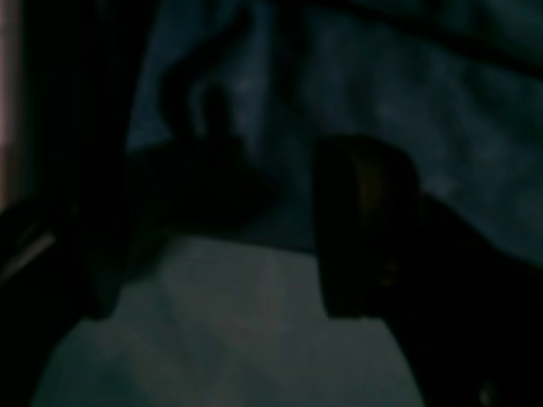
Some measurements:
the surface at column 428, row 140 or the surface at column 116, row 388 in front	surface at column 116, row 388
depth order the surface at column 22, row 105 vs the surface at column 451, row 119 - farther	surface at column 451, row 119
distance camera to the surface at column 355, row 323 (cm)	14.6
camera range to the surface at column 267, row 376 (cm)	13.8
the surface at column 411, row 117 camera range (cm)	14.5
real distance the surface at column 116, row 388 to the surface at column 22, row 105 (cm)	8.5
